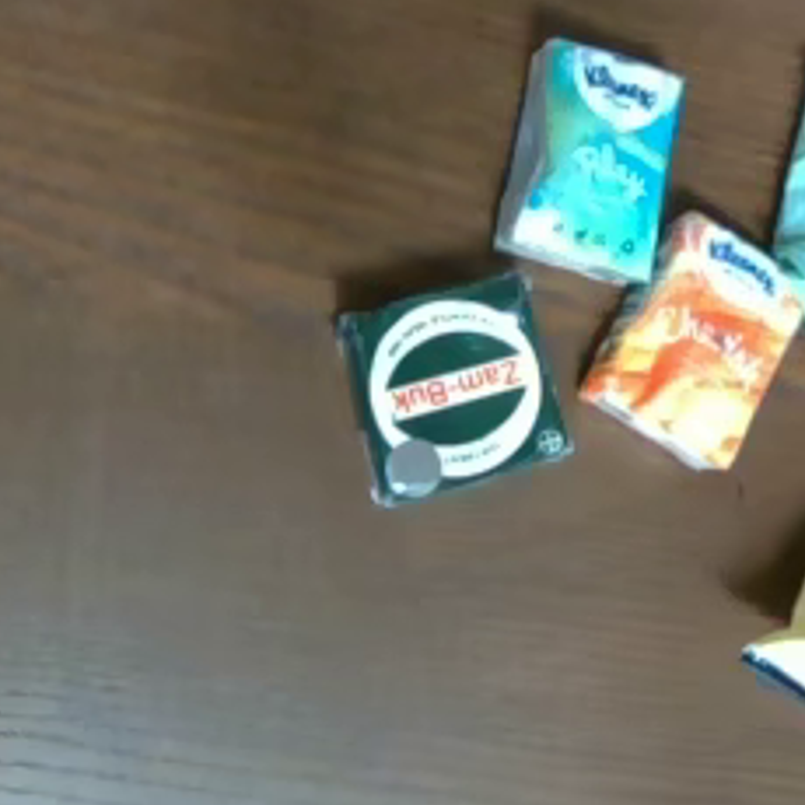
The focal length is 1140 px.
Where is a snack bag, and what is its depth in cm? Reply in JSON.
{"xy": [705, 327], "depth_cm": 37.7}
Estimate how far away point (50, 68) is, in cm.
37.6
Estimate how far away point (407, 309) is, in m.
0.364
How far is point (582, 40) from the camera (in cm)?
42.3
